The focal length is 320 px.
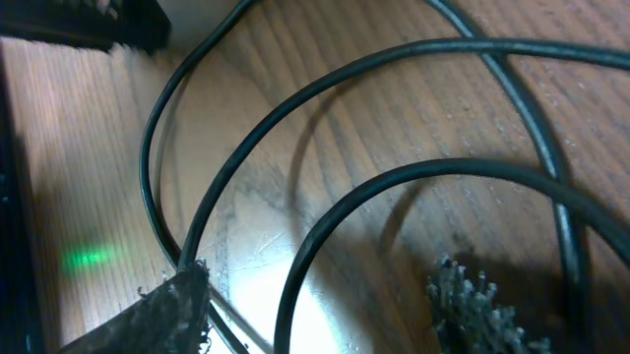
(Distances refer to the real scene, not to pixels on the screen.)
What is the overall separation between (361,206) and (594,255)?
0.066 metres

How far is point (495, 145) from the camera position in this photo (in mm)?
98

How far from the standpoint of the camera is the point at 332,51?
0.126 m

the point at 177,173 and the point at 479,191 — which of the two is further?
the point at 177,173

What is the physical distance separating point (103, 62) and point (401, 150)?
18.9 cm

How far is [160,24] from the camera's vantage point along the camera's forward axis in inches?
6.10

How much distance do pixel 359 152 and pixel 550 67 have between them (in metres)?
0.063

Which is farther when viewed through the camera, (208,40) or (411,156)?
(208,40)

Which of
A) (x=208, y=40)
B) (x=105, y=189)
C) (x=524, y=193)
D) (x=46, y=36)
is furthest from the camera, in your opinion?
(x=105, y=189)

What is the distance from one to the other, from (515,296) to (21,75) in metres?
0.333

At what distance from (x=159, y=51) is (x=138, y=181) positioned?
0.071 metres

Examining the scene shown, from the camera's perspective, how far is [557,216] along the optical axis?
89 mm

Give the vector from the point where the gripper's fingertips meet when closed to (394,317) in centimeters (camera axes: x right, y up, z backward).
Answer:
(2.8, -1.2, -1.1)

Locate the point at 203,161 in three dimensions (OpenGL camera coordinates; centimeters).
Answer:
(-5.1, 0.7, -15.0)

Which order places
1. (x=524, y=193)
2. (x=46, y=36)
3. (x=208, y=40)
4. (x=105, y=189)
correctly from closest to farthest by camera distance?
1. (x=524, y=193)
2. (x=46, y=36)
3. (x=208, y=40)
4. (x=105, y=189)

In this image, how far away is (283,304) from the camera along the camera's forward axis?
0.121 m

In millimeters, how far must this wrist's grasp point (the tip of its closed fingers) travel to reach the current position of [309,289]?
27

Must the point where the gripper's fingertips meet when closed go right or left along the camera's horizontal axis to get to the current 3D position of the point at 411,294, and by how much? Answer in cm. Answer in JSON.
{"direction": "right", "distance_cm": 3.3}

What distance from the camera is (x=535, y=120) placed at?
9.3 cm

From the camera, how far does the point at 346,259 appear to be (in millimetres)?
115

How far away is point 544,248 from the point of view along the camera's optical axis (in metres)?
0.090

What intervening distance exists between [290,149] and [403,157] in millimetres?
45

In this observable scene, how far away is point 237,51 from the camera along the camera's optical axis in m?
0.147

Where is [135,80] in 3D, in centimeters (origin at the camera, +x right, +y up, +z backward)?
(-9.9, 5.4, -17.8)

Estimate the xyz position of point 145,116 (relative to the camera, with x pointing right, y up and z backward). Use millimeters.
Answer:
(-90, 32, -171)

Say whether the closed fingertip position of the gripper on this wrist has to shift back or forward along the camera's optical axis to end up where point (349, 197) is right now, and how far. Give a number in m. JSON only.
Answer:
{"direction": "forward", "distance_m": 0.020}

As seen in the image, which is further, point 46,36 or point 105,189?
point 105,189
